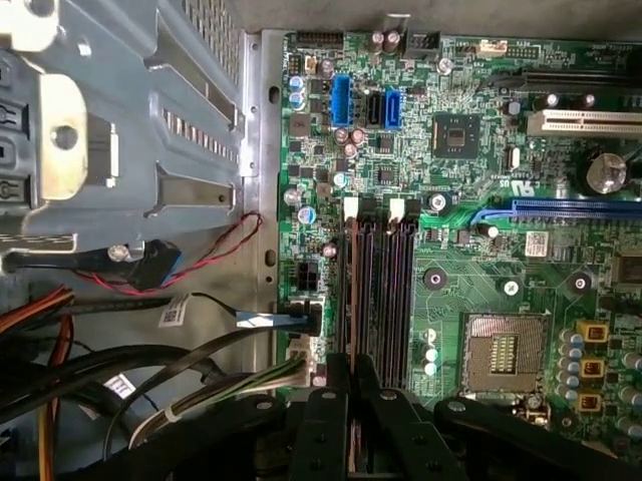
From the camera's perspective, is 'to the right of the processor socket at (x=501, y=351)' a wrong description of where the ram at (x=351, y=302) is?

yes

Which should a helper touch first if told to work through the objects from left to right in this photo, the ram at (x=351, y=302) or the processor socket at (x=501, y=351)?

the ram

